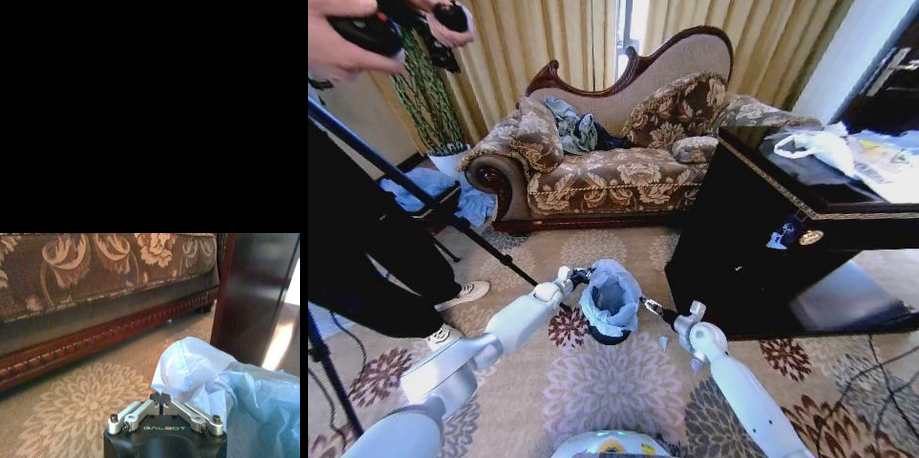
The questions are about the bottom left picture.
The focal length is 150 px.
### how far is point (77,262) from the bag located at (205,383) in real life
18.5 inches

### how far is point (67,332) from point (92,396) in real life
8.2 inches

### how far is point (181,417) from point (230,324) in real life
24.6 inches

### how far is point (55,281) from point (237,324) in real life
29.3 inches

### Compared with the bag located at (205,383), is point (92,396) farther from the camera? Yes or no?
Yes

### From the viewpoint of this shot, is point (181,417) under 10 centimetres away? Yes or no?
No

